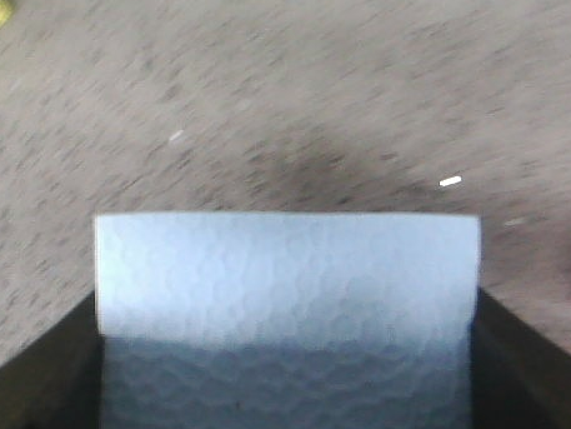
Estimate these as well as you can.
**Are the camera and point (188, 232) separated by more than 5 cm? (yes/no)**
Yes

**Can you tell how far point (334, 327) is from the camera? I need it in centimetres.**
9.4 cm

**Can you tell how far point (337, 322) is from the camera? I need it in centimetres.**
9.4 cm

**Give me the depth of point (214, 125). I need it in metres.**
0.248 m

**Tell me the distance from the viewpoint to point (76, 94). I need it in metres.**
0.251 m

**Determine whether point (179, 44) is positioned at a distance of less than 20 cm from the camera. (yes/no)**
No

